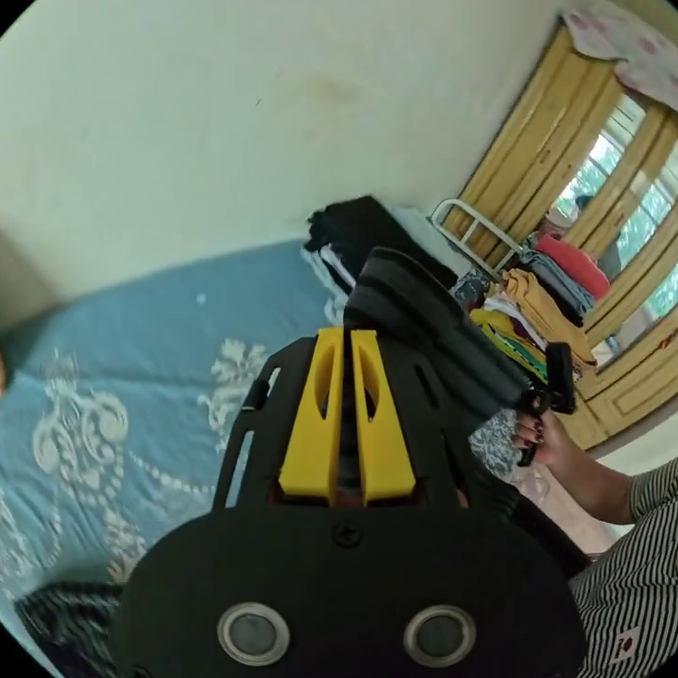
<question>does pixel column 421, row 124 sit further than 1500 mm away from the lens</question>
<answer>No.</answer>
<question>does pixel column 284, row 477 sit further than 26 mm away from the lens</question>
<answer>Yes.</answer>
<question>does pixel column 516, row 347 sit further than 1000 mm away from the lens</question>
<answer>No.</answer>
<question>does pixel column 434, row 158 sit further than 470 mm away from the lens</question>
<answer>Yes.</answer>
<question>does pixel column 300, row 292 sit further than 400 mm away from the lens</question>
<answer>Yes.</answer>
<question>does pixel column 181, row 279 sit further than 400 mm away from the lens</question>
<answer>Yes.</answer>
